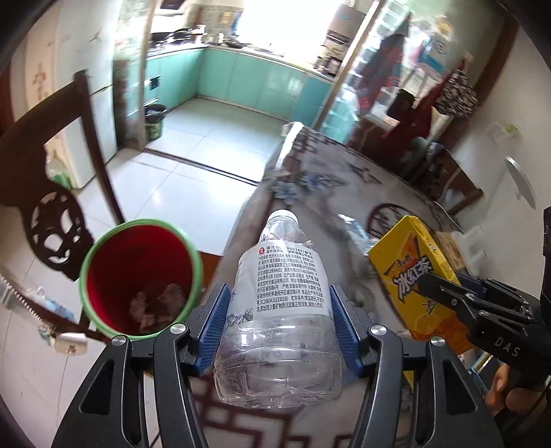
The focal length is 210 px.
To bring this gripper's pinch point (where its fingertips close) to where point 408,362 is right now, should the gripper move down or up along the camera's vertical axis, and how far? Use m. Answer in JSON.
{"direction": "down", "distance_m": 0.017}

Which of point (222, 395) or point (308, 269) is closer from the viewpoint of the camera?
point (222, 395)

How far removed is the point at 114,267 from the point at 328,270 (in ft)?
1.50

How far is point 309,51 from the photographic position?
6.516 feet

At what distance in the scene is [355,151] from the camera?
0.70 meters

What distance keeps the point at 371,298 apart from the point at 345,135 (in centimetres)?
112.7

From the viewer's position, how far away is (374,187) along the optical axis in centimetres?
59.0

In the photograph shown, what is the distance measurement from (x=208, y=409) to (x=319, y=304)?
213mm

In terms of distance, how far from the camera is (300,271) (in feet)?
0.36

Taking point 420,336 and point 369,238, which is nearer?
point 420,336

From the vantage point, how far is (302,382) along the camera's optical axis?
7.4cm

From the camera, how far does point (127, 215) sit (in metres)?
1.08

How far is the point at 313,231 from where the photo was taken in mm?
395

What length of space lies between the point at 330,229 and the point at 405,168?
3.830ft

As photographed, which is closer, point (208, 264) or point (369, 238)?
point (369, 238)

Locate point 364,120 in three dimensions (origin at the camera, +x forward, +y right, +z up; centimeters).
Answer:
(106.2, 52.8, 67.0)

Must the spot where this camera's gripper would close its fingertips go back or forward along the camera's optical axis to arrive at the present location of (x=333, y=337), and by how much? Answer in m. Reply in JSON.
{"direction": "back", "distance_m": 0.040}

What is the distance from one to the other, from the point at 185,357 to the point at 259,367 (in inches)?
1.22

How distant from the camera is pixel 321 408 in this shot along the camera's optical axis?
0.21 m

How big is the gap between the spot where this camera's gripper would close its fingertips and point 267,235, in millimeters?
36

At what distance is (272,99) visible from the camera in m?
2.25

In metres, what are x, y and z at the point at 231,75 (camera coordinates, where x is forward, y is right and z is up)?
(2.039, -0.537, 1.927)

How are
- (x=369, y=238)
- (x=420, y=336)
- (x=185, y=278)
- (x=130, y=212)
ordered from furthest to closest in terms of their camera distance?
(x=130, y=212) > (x=185, y=278) > (x=369, y=238) > (x=420, y=336)

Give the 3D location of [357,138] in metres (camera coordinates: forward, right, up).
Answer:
(1.137, 0.499, 0.575)

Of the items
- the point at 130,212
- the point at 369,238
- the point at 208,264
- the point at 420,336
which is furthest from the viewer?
the point at 130,212

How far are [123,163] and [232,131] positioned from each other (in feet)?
3.66

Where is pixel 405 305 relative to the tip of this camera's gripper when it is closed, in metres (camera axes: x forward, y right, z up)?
(0.024, 0.115, -0.030)
